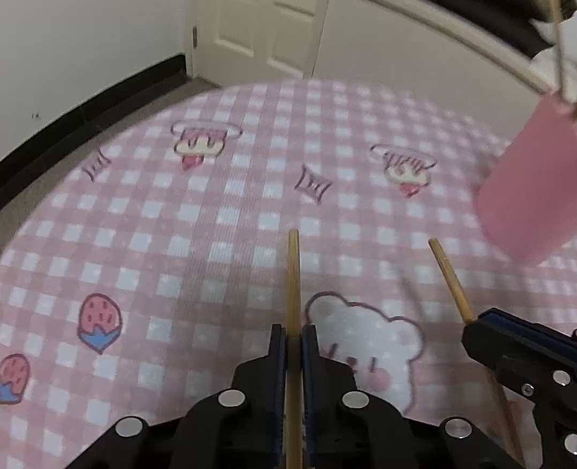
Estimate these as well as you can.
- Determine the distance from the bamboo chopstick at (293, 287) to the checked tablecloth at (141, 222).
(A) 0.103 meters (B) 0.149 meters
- (A)
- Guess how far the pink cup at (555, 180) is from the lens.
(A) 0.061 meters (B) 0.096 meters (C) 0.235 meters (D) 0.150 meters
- (D)
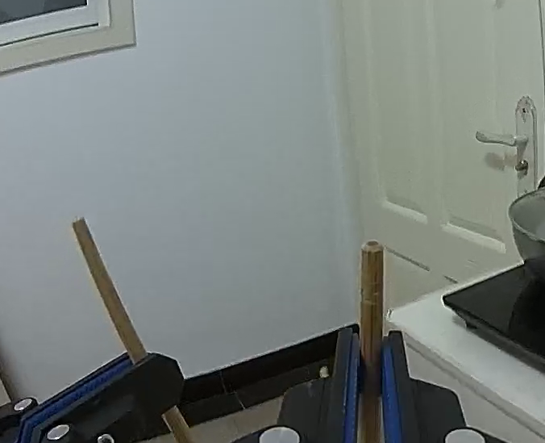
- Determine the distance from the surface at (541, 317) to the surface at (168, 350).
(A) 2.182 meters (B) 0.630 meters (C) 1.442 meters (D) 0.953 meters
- (C)
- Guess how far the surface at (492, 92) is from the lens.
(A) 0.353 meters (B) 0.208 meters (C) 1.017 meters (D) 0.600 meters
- (C)
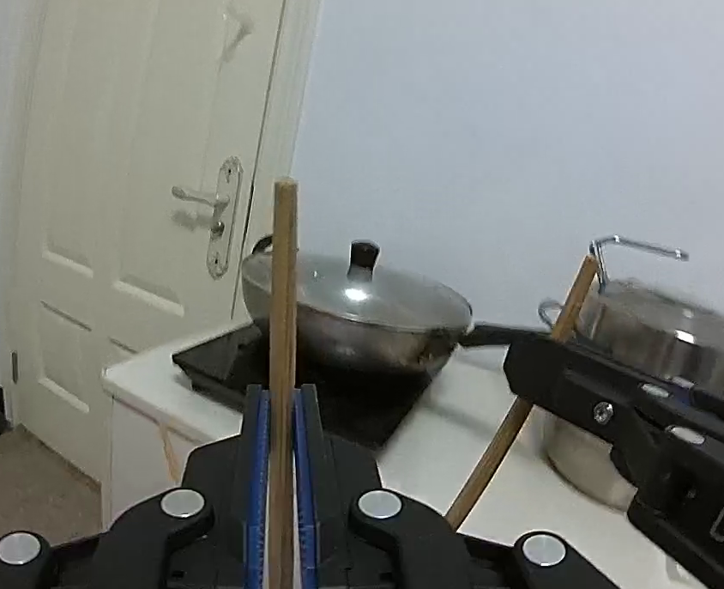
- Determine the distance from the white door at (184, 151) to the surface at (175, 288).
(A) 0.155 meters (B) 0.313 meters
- (B)
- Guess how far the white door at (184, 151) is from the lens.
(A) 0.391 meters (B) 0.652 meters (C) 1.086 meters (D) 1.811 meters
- (C)
